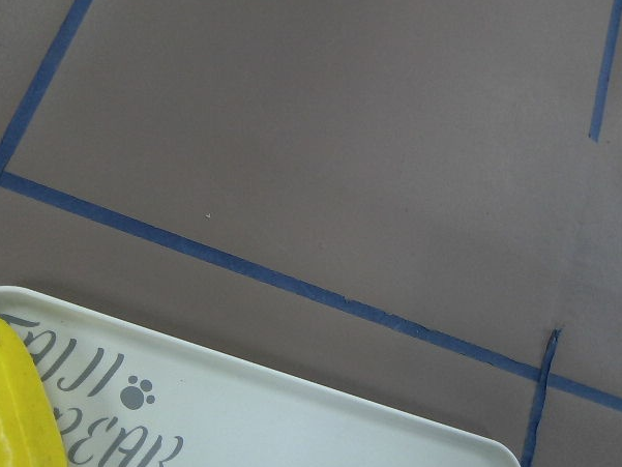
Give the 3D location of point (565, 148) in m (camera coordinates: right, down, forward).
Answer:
(0.212, -0.071, 0.402)

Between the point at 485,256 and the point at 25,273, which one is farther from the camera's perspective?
the point at 485,256

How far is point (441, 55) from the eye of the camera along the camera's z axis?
38.6cm

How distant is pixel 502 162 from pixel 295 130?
169mm

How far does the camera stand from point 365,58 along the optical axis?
368 millimetres

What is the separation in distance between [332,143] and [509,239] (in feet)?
0.52

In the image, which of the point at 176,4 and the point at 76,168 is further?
the point at 176,4

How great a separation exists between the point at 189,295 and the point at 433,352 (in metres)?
0.17

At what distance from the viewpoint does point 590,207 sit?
1.308ft

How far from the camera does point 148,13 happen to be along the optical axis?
33.0cm

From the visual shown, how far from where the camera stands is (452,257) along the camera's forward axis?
359 millimetres

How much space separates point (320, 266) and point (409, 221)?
0.08 metres

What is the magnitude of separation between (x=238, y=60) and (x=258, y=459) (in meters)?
0.27

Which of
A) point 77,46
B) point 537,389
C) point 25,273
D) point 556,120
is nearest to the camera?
point 25,273

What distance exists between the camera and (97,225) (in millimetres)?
299

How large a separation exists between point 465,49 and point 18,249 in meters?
0.35

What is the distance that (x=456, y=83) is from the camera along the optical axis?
385 millimetres

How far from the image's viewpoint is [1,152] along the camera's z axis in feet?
0.96

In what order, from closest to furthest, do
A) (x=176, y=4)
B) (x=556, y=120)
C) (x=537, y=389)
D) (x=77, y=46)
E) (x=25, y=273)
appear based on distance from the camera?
(x=25, y=273) < (x=77, y=46) < (x=176, y=4) < (x=537, y=389) < (x=556, y=120)

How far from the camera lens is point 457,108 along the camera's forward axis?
0.38 meters

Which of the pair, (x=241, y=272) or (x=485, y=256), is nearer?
(x=241, y=272)

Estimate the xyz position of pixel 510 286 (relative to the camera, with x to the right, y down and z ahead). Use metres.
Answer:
(0.152, 0.040, 0.367)

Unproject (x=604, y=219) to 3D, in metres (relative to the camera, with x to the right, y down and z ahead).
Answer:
(0.245, -0.012, 0.401)
